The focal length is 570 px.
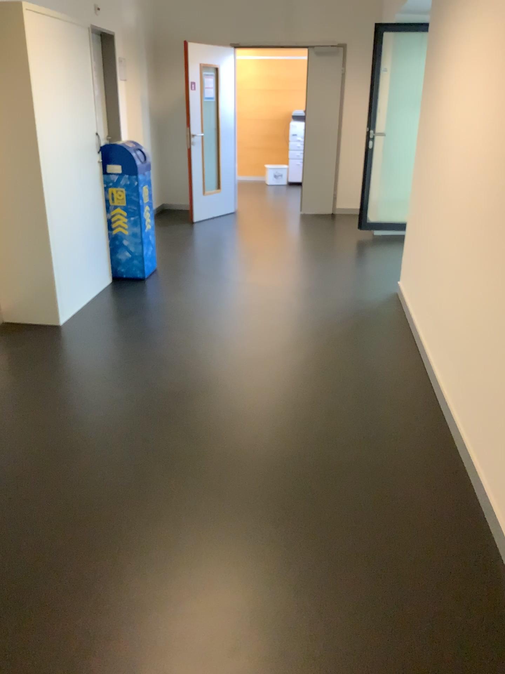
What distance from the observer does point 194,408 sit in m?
2.78

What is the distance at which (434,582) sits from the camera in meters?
1.78

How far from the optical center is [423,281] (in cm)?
350

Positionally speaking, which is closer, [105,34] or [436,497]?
[436,497]

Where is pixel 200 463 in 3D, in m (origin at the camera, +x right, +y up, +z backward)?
(-0.21, -0.55, -2.36)

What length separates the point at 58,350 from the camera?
3.40 metres

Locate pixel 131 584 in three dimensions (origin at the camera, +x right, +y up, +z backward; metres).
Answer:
(-0.37, -0.79, -1.76)

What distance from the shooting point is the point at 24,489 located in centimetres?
218

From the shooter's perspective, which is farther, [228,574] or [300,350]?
[300,350]

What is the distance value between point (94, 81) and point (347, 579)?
3.88 meters

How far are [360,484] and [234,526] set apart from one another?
0.55 m

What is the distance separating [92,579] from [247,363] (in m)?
1.65

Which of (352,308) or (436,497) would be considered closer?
(436,497)

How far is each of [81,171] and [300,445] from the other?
8.73ft

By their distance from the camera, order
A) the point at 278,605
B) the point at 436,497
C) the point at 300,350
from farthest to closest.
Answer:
the point at 300,350, the point at 436,497, the point at 278,605

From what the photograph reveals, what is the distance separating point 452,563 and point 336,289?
2823mm

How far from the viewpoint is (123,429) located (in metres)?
2.59

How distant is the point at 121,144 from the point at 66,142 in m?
0.88

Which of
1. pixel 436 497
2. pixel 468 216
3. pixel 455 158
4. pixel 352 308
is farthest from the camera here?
pixel 352 308

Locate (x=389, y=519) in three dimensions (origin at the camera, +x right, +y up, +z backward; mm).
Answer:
(497, -681, -2051)

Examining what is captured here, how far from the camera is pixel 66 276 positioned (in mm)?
3789

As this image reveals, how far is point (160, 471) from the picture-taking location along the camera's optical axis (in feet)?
7.54

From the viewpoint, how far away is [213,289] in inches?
176
